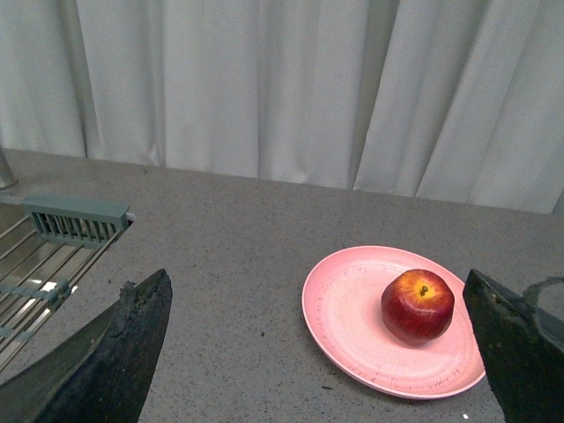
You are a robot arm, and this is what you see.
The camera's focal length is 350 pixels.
Q: How far is it, along the gripper's heading, from the fingertips to the apple at (418, 300) (cm)?
A: 20.5 centimetres
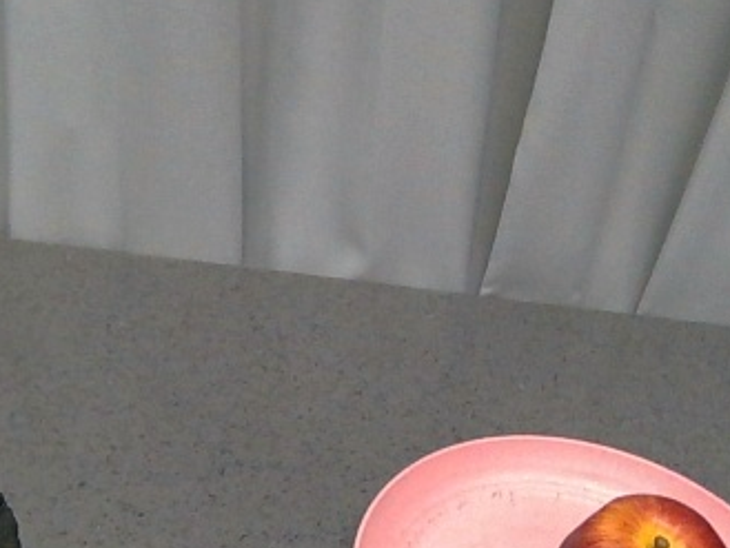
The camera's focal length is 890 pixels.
Q: How far is it, along the gripper's heading, from the fingertips to the plate at (458, 538) (cm)?
A: 29.4 centimetres
